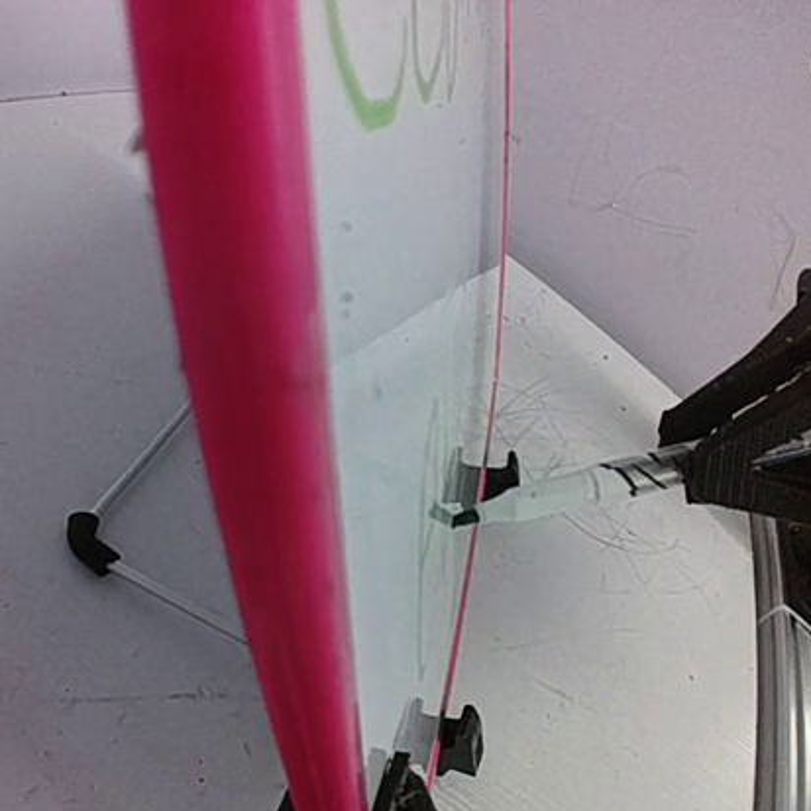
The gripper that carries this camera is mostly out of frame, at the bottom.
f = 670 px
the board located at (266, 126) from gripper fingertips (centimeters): 9.4
